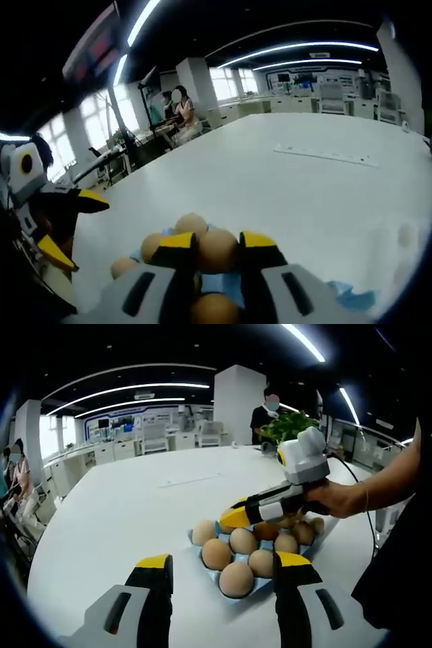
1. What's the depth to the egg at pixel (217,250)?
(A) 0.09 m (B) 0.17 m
A
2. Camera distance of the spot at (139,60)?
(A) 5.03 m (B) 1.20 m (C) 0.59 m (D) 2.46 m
D
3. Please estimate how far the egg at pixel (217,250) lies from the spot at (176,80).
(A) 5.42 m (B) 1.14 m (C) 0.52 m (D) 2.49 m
A
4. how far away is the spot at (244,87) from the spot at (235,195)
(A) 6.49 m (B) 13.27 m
A
